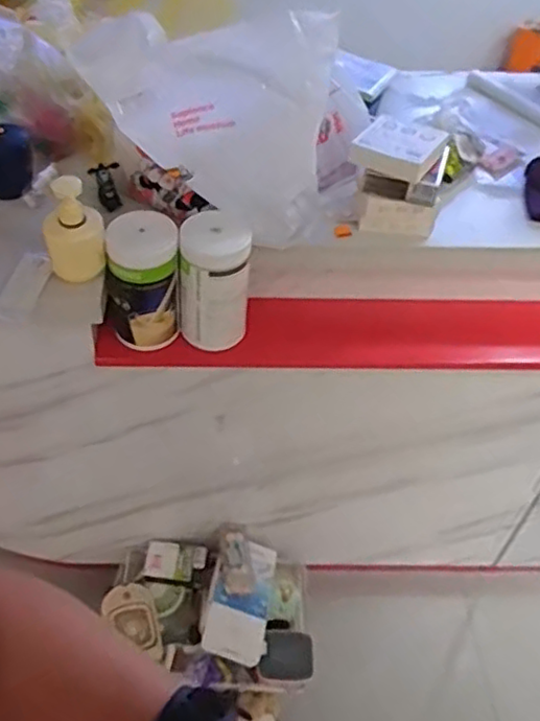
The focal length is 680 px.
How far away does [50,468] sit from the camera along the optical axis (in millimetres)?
1170

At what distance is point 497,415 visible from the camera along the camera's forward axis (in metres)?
1.152

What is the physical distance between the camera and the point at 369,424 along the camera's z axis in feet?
3.745

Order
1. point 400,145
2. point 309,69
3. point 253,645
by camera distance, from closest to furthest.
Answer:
1. point 309,69
2. point 400,145
3. point 253,645

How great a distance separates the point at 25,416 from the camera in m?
1.053

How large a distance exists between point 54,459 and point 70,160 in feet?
1.631

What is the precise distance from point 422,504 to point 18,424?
0.760 m

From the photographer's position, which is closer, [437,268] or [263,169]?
[263,169]

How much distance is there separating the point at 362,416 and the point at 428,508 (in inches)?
13.94

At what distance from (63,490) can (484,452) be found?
0.745 m

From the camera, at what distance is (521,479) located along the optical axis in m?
1.327

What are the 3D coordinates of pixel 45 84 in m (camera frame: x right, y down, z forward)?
(-0.307, -0.377, 0.879)

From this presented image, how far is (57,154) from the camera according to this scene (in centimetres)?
96.1

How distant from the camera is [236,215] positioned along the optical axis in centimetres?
89.7

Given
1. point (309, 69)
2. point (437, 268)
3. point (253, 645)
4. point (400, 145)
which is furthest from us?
point (253, 645)

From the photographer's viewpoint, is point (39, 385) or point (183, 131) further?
point (39, 385)

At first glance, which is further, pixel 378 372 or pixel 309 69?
pixel 378 372

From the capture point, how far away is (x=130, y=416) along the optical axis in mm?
1069

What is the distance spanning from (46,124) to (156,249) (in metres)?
0.273

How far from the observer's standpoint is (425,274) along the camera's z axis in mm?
1045

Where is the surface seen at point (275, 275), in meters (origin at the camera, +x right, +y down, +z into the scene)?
(0.007, -0.125, 0.998)

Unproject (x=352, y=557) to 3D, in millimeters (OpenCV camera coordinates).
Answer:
(167, 403, 1492)

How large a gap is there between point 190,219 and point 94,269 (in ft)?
0.456
